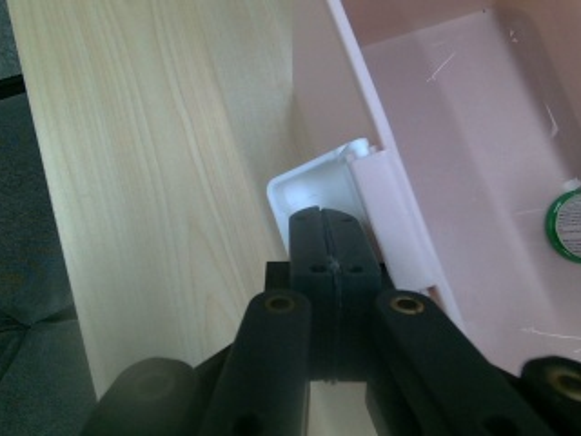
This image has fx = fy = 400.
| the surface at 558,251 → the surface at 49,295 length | 35 cm. |
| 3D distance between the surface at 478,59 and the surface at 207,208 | 17 cm. |
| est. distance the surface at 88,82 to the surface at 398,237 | 21 cm. |
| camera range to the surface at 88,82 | 22 cm. |
